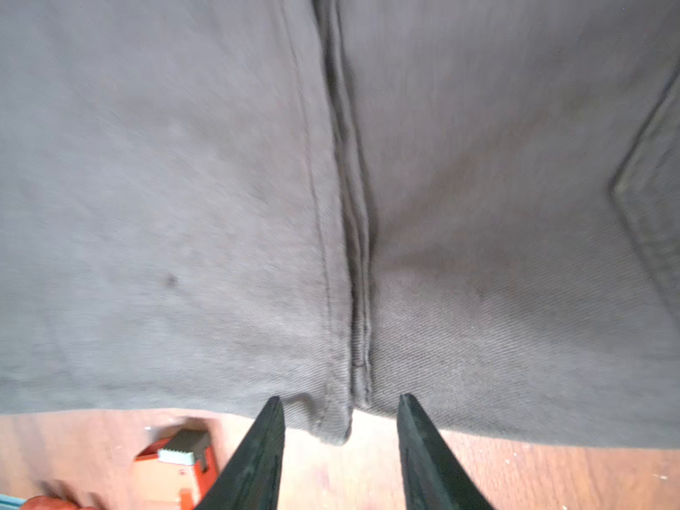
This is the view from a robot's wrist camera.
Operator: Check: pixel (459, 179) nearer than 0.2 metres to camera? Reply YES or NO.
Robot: YES
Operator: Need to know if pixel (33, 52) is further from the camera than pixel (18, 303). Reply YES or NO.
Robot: NO
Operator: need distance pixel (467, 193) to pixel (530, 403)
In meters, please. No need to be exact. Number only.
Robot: 0.11
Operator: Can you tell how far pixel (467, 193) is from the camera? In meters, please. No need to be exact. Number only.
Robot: 0.13
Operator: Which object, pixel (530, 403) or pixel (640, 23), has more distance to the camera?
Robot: pixel (530, 403)
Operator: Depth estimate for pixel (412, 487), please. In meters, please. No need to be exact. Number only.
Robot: 0.09
